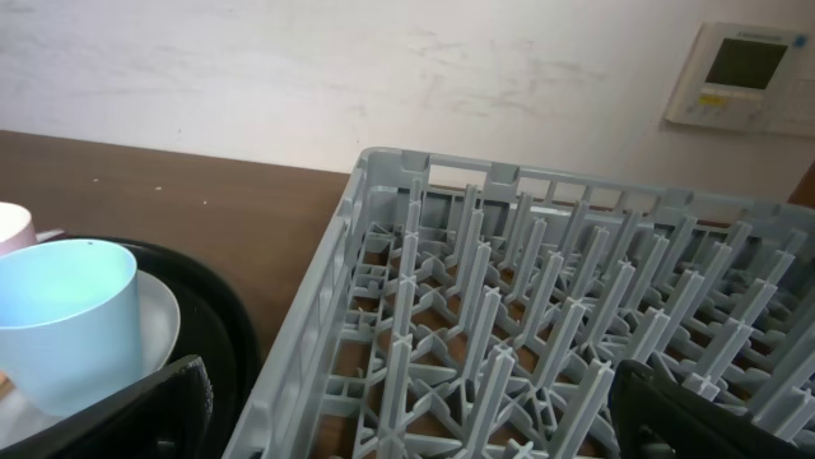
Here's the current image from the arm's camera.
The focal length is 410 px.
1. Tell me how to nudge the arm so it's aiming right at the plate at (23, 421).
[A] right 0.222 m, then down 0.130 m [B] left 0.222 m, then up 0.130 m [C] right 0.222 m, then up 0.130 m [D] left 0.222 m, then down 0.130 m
[D] left 0.222 m, then down 0.130 m
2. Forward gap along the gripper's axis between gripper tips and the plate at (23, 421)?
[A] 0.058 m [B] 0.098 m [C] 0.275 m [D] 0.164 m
[B] 0.098 m
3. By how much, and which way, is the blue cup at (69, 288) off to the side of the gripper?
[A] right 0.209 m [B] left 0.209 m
[B] left 0.209 m
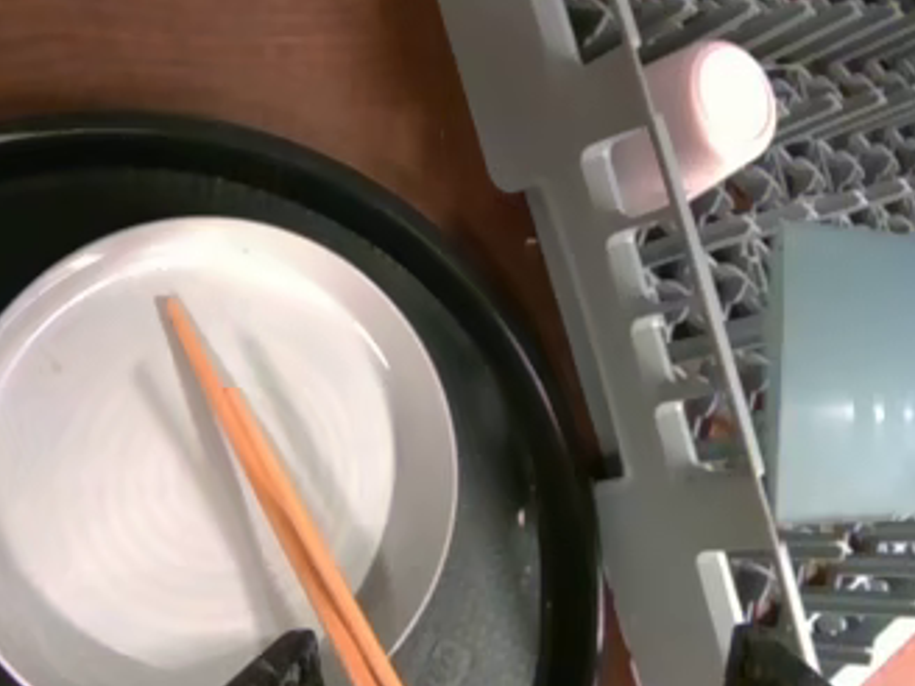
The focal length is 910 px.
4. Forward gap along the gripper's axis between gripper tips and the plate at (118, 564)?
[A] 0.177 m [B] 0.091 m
[A] 0.177 m
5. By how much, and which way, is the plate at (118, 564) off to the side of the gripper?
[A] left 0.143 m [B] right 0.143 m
[A] left 0.143 m
